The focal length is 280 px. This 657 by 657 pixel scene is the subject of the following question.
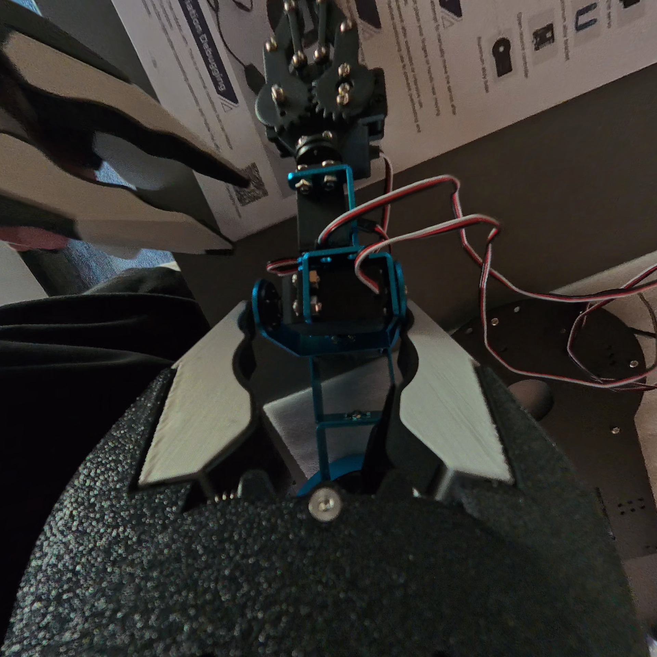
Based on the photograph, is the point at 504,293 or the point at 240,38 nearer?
the point at 240,38

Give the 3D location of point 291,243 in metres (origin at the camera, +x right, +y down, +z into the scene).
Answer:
(-0.026, -0.059, 0.191)

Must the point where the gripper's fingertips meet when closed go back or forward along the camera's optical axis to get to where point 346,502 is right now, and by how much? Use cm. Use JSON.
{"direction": "back", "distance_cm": 10.0}

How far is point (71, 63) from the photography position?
0.397ft

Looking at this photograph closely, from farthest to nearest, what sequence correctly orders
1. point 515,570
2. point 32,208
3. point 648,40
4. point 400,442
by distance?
point 648,40
point 32,208
point 400,442
point 515,570

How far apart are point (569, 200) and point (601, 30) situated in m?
0.082

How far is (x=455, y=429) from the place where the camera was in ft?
0.228

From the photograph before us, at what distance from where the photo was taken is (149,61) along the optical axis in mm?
161

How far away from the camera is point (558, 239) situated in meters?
0.181

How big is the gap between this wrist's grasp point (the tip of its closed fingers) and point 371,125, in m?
0.087

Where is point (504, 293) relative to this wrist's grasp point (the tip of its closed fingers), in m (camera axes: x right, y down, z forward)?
(0.124, -0.009, 0.041)

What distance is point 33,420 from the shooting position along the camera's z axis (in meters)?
0.180

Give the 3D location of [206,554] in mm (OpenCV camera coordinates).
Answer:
(-20, 37, 45)

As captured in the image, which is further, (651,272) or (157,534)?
(651,272)

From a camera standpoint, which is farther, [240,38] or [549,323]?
[549,323]

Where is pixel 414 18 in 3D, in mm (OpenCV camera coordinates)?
(46, -167, 149)

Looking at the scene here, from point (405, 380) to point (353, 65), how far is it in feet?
0.451

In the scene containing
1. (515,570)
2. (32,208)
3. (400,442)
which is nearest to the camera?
(515,570)

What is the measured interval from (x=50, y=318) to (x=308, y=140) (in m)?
0.356

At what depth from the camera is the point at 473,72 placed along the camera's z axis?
0.155m

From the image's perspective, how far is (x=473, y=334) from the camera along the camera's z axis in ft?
0.628

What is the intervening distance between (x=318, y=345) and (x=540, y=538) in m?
0.109

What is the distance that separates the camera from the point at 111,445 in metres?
0.066

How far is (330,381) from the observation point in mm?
222

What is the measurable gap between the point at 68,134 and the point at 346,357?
0.201 meters

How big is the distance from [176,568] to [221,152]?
0.670 ft

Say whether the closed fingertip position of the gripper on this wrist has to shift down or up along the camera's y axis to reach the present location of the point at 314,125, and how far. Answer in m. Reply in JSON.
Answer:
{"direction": "up", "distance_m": 0.076}
